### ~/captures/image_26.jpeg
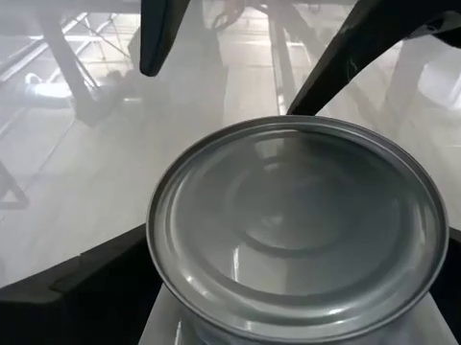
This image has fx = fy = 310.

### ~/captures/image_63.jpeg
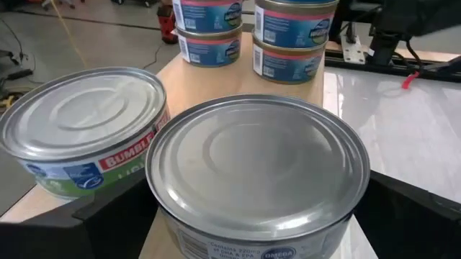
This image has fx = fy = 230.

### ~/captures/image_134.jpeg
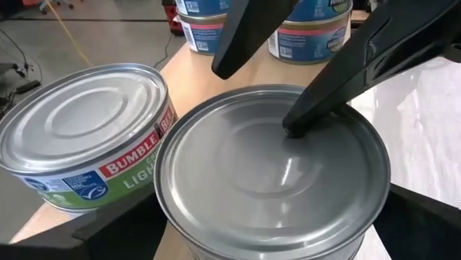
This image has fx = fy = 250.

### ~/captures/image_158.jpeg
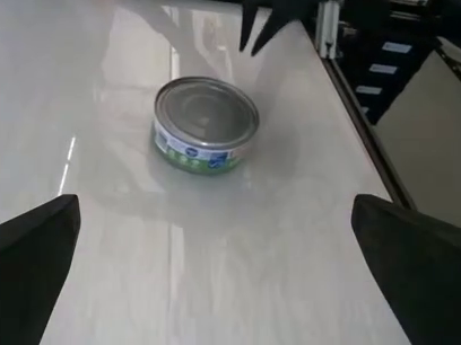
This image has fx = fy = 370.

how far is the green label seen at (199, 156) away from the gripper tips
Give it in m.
0.169
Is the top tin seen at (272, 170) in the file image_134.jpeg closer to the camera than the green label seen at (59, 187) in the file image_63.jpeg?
Yes
